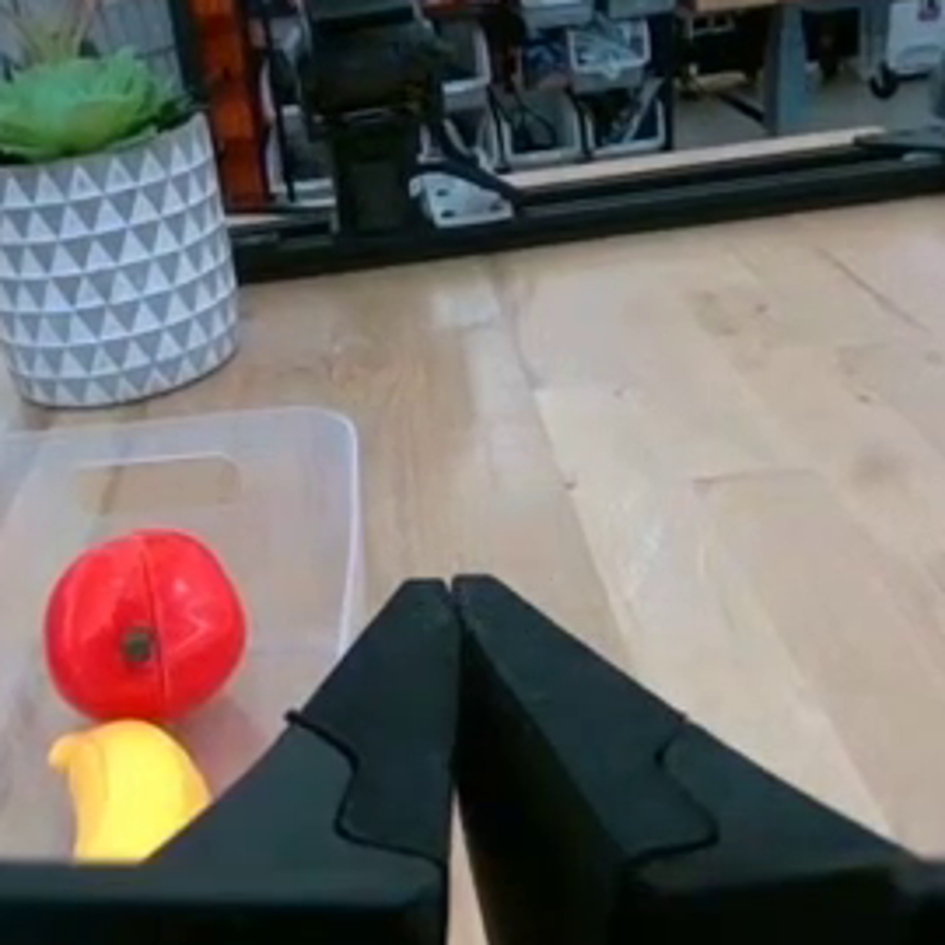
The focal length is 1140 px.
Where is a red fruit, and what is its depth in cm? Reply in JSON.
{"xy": [145, 610], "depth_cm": 31.6}
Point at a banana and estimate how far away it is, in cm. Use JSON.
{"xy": [131, 771], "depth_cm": 28.0}
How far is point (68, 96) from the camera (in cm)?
53.1
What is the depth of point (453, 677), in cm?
8.2
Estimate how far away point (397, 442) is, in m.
0.498
